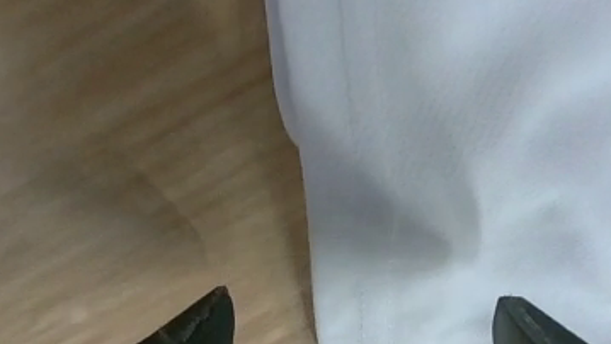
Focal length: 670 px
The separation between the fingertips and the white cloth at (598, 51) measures 74 mm.
